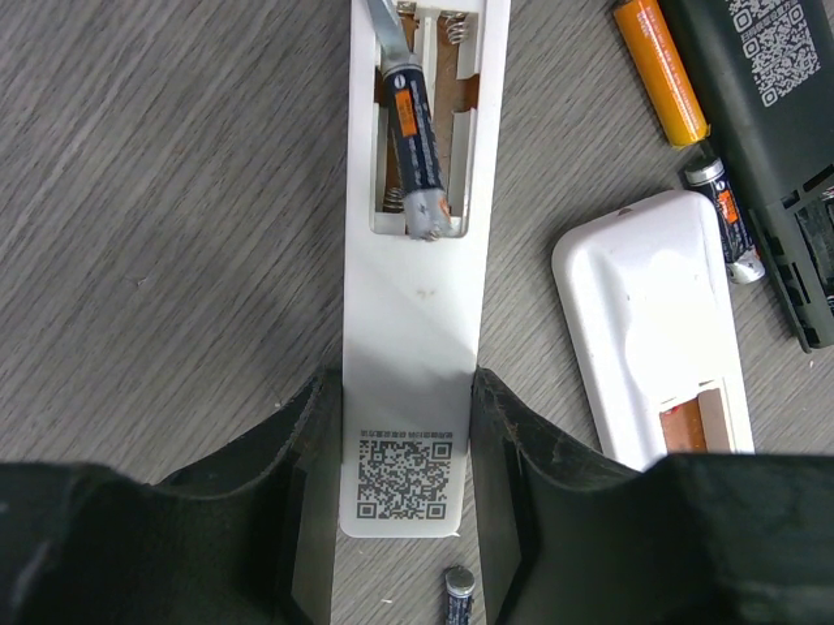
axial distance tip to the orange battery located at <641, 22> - 63 millimetres.
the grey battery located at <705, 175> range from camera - 148 millimetres.
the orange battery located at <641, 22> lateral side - Right.
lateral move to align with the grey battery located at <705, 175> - 88 millimetres right.
